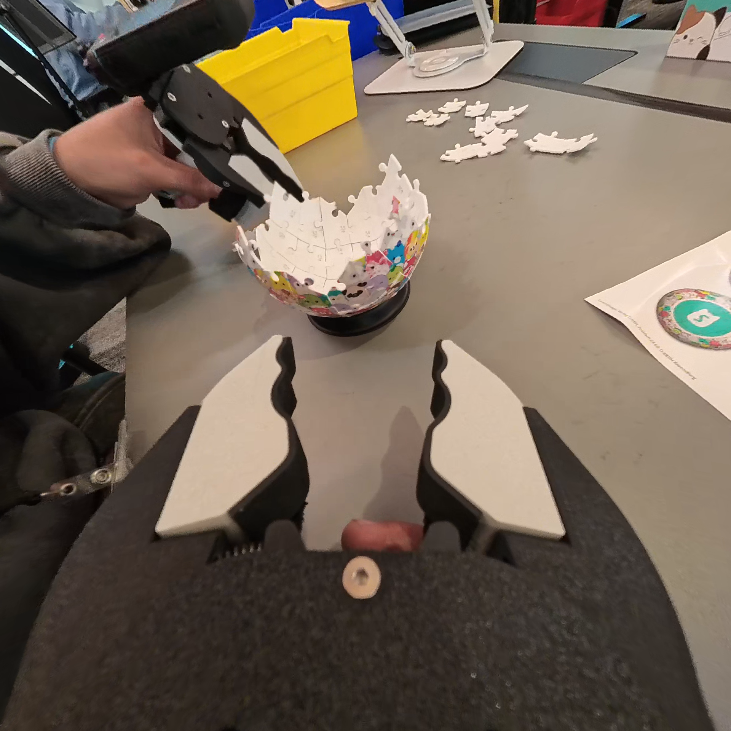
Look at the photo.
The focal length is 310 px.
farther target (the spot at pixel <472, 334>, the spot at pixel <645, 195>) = spot at pixel <645, 195>
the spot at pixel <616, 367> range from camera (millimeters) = 179
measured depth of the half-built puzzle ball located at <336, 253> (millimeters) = 272
